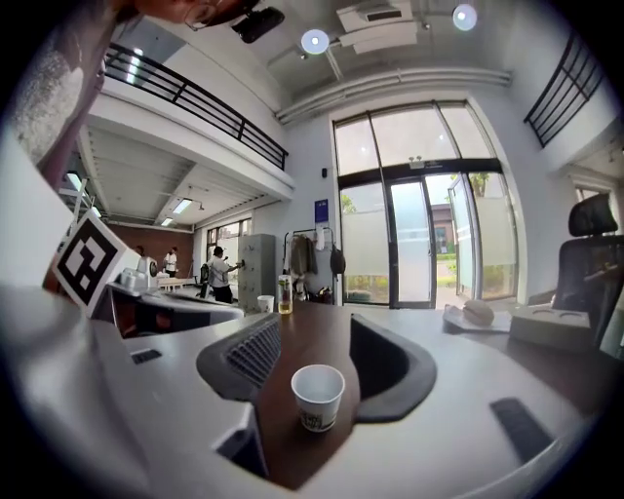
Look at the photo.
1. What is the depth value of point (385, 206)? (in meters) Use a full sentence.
The depth of point (385, 206) is 2.49 m.
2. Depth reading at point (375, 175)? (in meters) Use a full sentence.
The estimated depth of point (375, 175) from the camera is 2.58 m.
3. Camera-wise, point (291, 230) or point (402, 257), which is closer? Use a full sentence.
Comparing point (291, 230) and point (402, 257), the smaller distance from the camera belongs to point (402, 257).
